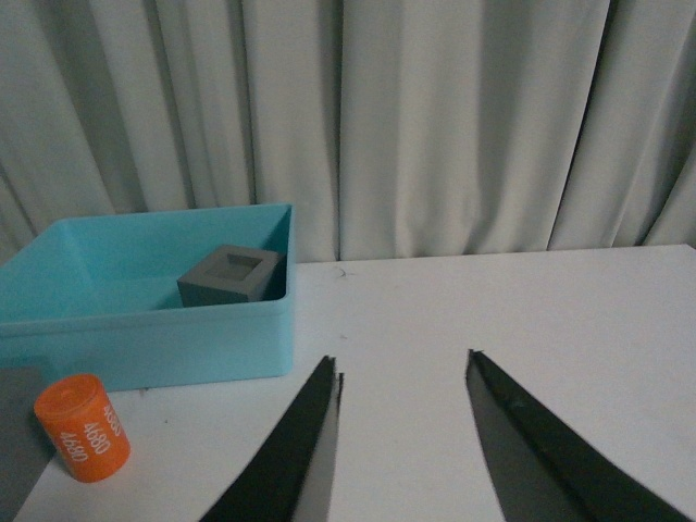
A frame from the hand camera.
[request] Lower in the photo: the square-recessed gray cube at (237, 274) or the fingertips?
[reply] the fingertips
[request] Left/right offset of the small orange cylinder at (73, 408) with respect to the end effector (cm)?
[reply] 21.6 centimeters left
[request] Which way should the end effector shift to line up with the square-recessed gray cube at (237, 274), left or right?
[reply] left
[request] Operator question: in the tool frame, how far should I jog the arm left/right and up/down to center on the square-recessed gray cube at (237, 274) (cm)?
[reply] 13.6 centimeters left / 18.6 centimeters down
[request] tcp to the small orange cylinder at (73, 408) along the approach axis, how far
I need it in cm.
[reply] about 15.0 centimeters
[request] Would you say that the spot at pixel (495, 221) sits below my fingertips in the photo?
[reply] no
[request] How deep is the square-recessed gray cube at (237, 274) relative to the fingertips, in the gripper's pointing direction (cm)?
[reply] about 34.7 centimeters
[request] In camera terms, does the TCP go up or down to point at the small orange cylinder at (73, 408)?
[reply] down
